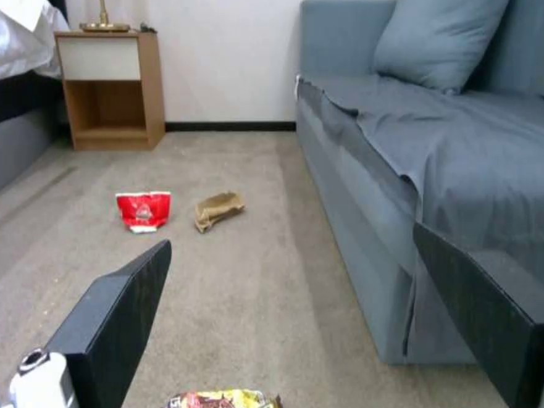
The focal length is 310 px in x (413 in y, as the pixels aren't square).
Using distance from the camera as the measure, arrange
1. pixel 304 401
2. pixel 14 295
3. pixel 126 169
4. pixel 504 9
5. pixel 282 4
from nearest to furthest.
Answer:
pixel 304 401, pixel 14 295, pixel 504 9, pixel 126 169, pixel 282 4

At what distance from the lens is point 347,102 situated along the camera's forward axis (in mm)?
854

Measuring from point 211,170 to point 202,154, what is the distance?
0.204 m

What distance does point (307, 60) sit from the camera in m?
1.643

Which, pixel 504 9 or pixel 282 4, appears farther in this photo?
pixel 282 4

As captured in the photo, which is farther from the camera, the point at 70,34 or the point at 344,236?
the point at 70,34

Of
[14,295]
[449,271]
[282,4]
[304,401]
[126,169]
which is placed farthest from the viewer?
[282,4]

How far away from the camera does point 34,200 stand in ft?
3.649

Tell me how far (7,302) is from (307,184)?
0.978m

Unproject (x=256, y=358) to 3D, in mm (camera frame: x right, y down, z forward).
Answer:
(-30, 227, 594)

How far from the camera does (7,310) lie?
678 mm

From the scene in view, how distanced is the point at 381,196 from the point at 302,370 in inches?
11.17

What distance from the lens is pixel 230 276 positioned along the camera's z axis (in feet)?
2.603

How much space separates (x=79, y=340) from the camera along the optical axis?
7.2 centimetres

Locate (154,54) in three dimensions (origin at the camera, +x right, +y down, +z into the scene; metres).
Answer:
(-0.647, -0.619, 1.671)

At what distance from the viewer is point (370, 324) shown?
2.079 ft

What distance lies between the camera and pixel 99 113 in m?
1.777

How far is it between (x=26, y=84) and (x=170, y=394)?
4.560 feet

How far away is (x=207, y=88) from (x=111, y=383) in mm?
1876

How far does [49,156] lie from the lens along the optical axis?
1.498 m

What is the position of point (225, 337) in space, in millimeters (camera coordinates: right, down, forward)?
(-98, 209, 631)

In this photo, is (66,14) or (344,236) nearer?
(344,236)

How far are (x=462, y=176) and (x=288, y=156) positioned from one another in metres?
1.140
